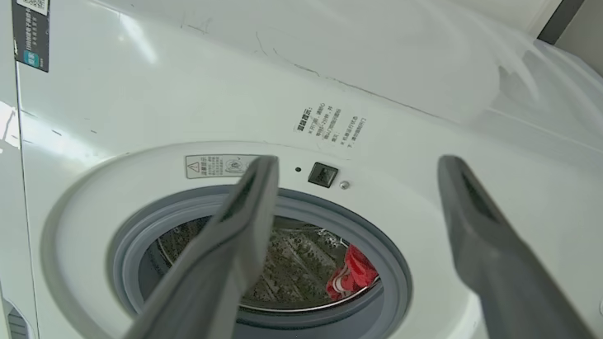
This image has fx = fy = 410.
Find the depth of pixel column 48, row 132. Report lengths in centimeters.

34.2

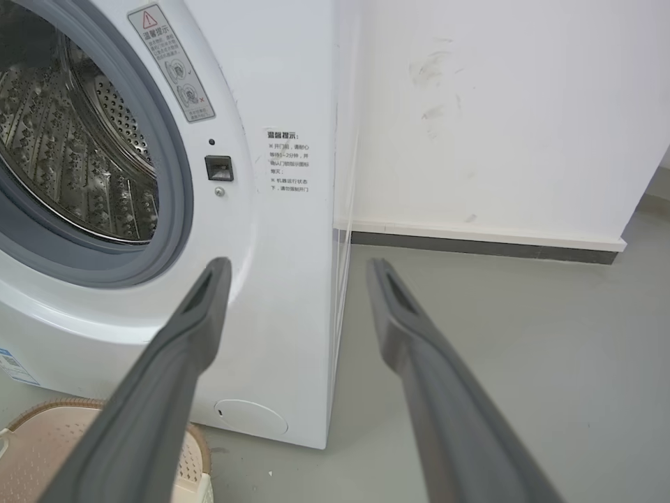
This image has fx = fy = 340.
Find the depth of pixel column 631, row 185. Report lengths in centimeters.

82.6

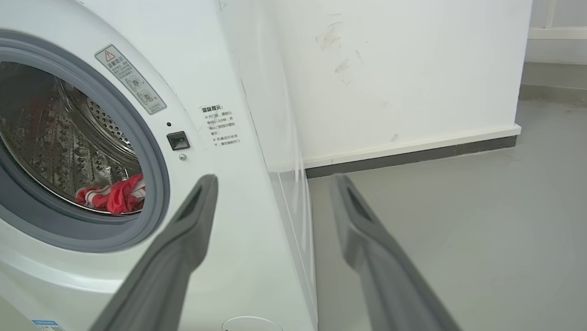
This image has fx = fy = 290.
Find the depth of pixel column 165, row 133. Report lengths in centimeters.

32.7

